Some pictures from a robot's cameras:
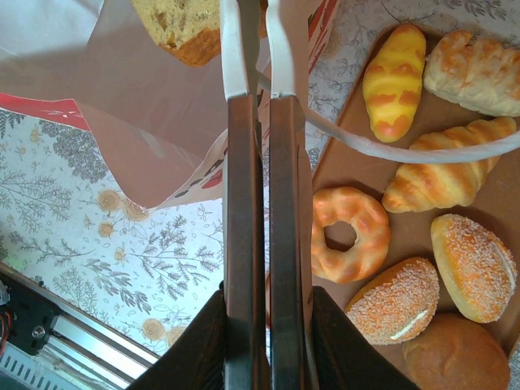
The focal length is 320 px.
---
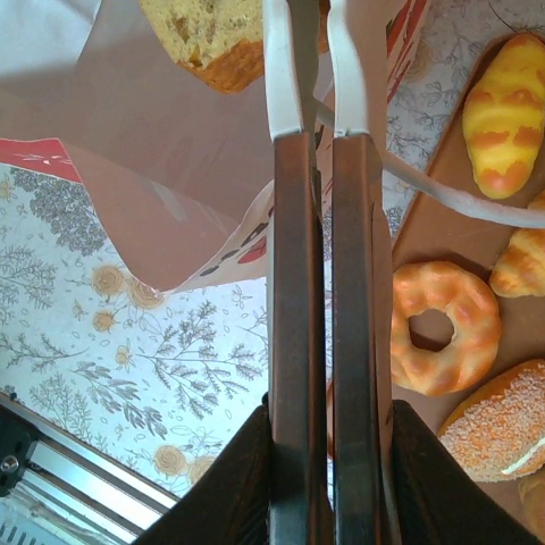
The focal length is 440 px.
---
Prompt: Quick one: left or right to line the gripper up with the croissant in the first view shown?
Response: right

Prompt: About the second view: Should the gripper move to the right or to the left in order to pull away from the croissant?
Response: left

